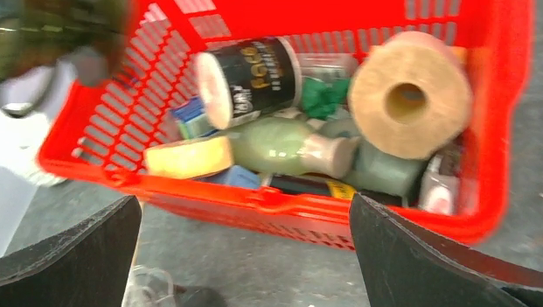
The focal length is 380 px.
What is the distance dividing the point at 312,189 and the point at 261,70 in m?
0.159

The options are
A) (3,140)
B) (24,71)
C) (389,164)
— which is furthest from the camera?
(3,140)

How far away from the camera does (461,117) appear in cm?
36.4

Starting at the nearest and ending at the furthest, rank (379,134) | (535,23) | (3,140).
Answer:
(379,134) < (535,23) < (3,140)

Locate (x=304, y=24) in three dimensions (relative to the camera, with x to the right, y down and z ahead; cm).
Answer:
(4.4, -17.3, 51.3)

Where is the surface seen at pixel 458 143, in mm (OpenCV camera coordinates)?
(179, -9, 371)

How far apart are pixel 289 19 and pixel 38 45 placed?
0.341m

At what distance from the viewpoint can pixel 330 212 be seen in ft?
0.828

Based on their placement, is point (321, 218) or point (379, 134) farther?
point (379, 134)

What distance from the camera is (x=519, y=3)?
0.898ft

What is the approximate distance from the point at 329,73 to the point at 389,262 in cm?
44.7

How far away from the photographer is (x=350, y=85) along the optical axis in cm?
52.0

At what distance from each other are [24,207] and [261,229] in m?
0.575

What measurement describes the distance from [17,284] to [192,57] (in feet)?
1.888

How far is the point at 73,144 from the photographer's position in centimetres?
43.4

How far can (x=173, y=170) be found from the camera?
42.5 cm

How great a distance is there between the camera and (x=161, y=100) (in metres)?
0.552

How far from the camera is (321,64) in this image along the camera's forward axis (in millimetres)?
533

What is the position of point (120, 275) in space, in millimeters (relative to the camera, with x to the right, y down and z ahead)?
(-51, 41, 122)

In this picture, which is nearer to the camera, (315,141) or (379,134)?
(379,134)

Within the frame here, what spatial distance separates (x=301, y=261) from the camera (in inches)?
19.30

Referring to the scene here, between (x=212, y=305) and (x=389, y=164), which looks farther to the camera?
(x=212, y=305)

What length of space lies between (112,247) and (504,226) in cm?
44.1
